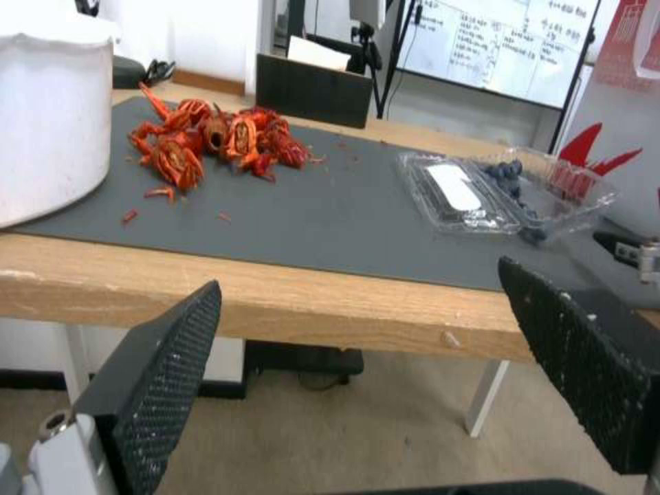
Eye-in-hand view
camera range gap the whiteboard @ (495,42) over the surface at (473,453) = 1.4 m
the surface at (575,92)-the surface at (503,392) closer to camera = the surface at (503,392)
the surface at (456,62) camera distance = 2.6 m
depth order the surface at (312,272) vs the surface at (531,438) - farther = the surface at (531,438)
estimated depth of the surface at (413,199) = 0.4 m
